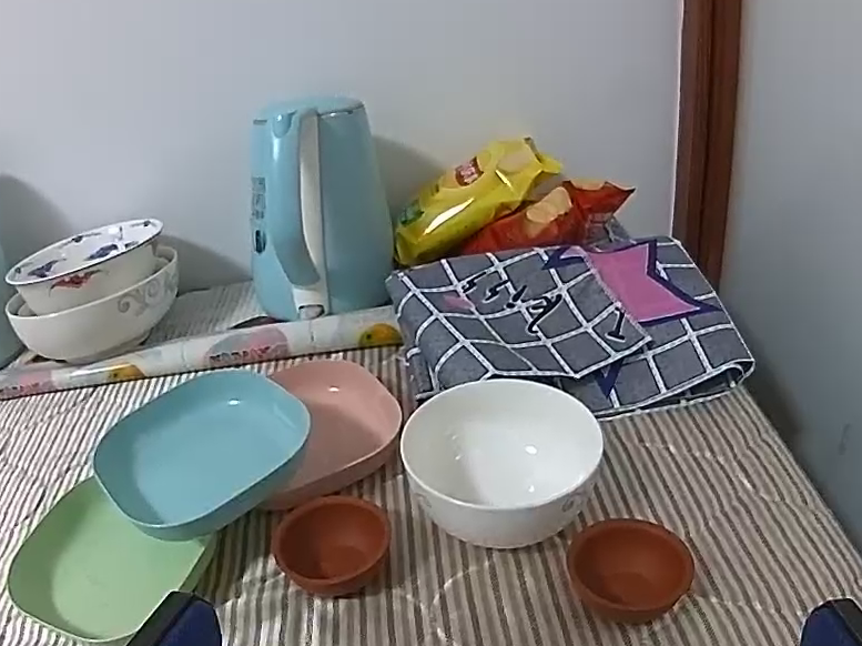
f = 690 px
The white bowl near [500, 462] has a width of 11.9 cm.
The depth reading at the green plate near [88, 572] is 38.8 cm.
